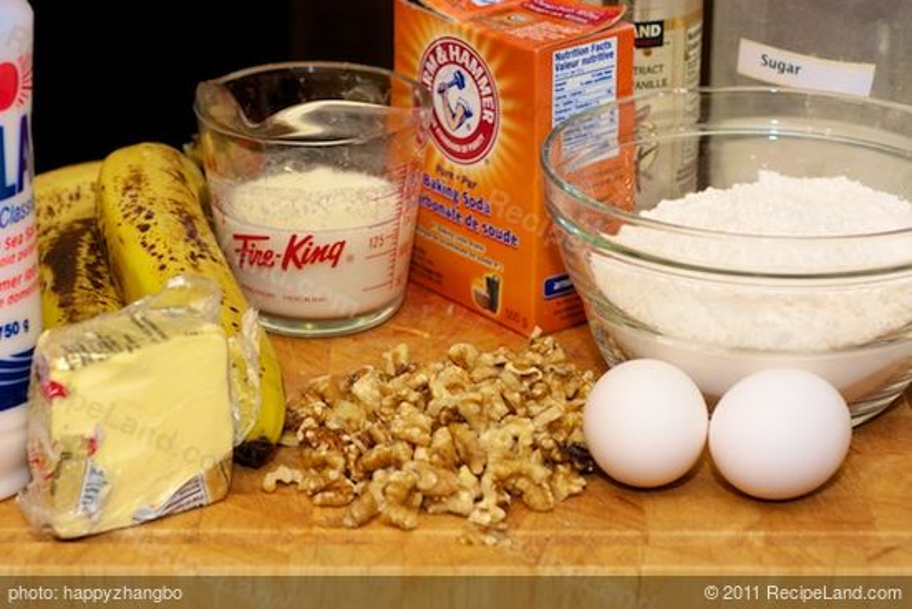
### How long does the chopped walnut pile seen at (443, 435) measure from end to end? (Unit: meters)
0.123 m.

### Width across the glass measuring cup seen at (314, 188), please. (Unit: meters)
0.089 m.

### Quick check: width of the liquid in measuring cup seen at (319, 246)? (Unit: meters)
0.082 m.

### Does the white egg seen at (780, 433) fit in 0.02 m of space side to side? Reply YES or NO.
NO.

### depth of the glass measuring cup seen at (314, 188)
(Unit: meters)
1.003 m.

